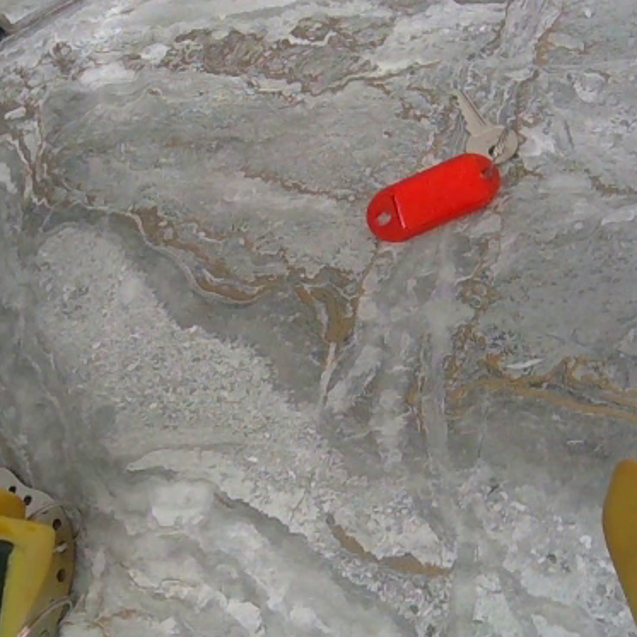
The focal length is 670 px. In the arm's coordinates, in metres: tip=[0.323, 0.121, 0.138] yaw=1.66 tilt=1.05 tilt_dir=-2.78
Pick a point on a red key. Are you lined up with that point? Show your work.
Red key: at (451, 190)
Spot straight below the gripper: (462, 571)
Error right in the picture: about 0.018 m
Error up in the picture: about 0.119 m
Picture right, in the arm's axes = (cos(yaw), sin(yaw)) = (cos(1.66), sin(1.66)) = (-0.089, 0.996)
Picture up, in the arm's axes = (-sin(yaw), cos(yaw)) = (-0.996, -0.089)
Move = error right * picture right + error up * picture up = 0.018 * (-0.089, 0.996) + 0.119 * (-0.996, -0.089) = (-0.120, 0.007) m
Target = tip + move = (0.323, 0.121) + (-0.120, 0.007) = (0.203, 0.128) m
Distance to move = sqrt((-0.120)^2 + 0.007^2) = 0.120 m
Lined up (within 0.02 m)? 0.120 >= 0.02, so no
